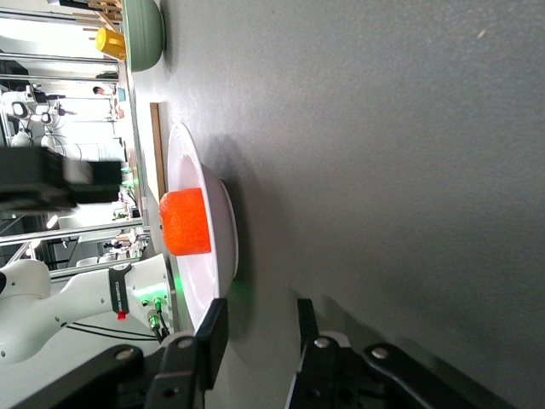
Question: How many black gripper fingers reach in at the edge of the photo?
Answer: Two

Question: Need to know if the spot at pixel (171, 284) is further from the camera than the spot at pixel (384, 383). Return a boolean.
Answer: true

Question: Can you tell how far the spot at pixel (285, 300) is from the camera? Use m.
Answer: around 0.216 m

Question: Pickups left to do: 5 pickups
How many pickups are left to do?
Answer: 5 pickups

Question: Find the real distance, not the image one, between the spot at pixel (285, 300) and the orange at (186, 222). Use m.
Answer: around 0.126 m

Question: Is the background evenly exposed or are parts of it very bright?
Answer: Parts are very bright

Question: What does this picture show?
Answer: A sideways view of a grey tabletop with a bright orange object in a pale pink bowl, a green bowl and a yellow cup nearby, black gripper fingers in front, and a white robot arm and a workspace in the background.

Question: Could you estimate how much farther the spot at pixel (163, 85) is from the camera than the orange at (186, 222)? Use m.
Answer: around 0.304 m

